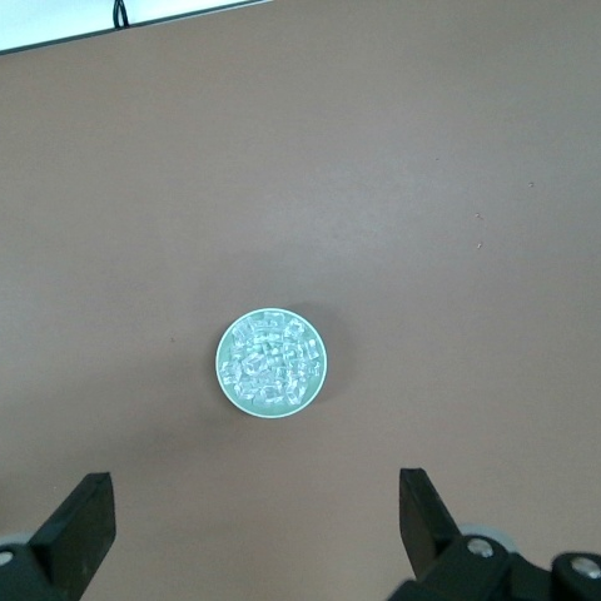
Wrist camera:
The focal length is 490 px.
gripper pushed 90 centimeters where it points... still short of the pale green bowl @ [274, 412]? No.
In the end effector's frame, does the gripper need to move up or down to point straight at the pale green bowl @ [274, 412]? Down.
